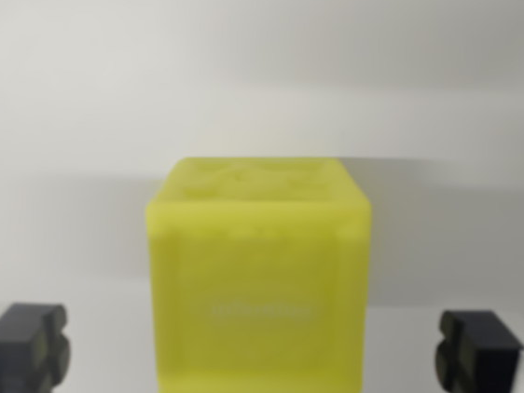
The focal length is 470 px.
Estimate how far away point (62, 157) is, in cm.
16.0
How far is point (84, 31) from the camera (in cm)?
14.9
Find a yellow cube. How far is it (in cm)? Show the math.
Position in the image: (259, 240)
Opposite edges: (151, 279), (366, 279)
Apparent span = 366 - 151 = 215 px
Real span ≈ 5.3 cm
Distance from the camera = focal length * real span / apparent span = 470 * 5.3 / 215 = 11.6 cm
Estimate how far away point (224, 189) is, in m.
0.123
